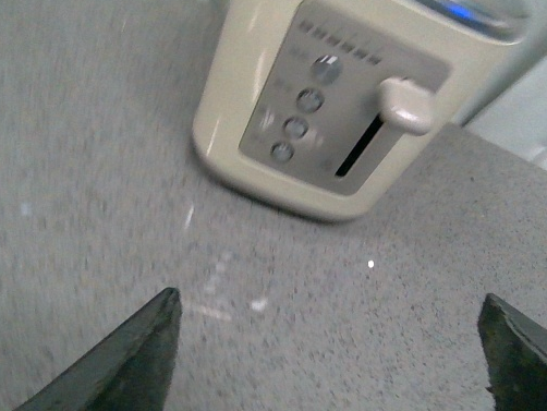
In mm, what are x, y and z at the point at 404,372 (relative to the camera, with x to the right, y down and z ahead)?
(87, 111, 281)

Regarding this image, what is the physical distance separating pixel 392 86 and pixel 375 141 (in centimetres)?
4.5

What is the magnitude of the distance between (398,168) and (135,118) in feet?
0.649

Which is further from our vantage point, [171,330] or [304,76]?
[304,76]

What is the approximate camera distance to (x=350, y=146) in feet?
0.849

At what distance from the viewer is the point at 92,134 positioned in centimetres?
31.1

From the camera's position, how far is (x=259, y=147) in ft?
0.895

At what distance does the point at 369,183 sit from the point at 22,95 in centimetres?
24.9

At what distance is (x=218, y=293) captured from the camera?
0.267 m

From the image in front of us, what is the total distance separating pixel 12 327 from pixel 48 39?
0.246 meters

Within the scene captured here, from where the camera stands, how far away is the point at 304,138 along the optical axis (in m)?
0.261

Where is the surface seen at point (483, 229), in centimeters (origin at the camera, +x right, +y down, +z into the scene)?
(20.4, 2.3, 41.5)

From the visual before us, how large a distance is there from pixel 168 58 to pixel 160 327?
0.357 m

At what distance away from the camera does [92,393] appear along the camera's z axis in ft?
0.218

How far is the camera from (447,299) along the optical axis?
1.109ft

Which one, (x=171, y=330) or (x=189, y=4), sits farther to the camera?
(x=189, y=4)

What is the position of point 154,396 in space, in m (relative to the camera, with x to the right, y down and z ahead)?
(-0.024, 0.038, 0.085)

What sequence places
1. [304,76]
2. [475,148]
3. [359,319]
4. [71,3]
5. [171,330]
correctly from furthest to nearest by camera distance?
[475,148], [71,3], [359,319], [304,76], [171,330]

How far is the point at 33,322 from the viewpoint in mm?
220

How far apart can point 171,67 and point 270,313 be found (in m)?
0.241

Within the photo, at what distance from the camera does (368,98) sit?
0.764ft

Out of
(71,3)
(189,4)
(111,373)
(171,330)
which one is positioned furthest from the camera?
(189,4)

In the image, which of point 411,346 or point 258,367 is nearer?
point 258,367
